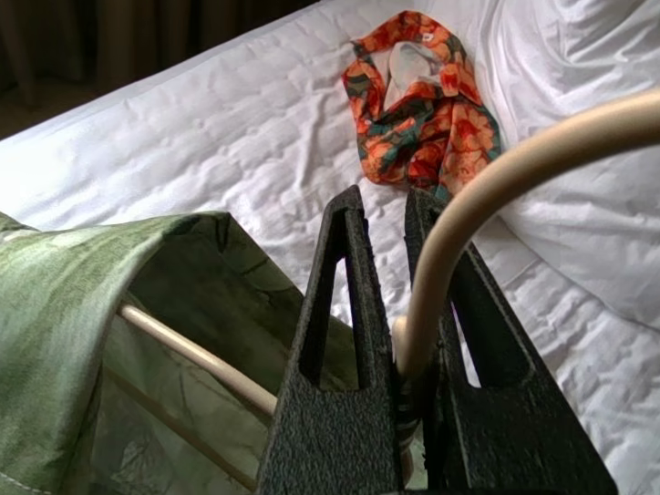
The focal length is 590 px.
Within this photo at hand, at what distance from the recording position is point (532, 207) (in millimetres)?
941

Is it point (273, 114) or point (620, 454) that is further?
point (273, 114)

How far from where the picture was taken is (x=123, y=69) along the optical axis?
5.461 feet

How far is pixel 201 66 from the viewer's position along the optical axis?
1.061 m

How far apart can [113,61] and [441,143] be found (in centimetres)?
111.2

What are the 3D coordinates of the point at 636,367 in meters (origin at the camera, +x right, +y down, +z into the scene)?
(0.480, 0.188, 0.902)

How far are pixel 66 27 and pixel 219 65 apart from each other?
2.761ft

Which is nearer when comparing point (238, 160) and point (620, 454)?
point (620, 454)

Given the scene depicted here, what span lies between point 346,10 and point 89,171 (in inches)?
25.56

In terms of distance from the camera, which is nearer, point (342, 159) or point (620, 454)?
point (620, 454)

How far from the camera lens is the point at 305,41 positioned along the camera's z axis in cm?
114.7

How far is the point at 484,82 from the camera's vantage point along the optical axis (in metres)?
1.025

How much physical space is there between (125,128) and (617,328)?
862 millimetres

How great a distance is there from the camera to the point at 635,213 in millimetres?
865

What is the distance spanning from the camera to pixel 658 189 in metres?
0.840

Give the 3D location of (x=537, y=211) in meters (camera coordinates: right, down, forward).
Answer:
(0.337, -0.058, 0.939)

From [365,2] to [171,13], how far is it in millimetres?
668

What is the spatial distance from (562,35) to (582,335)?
1.537ft

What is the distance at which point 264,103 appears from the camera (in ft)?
3.418

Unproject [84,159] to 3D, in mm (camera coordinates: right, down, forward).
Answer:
(-379, -137, 908)

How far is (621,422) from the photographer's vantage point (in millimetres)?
849
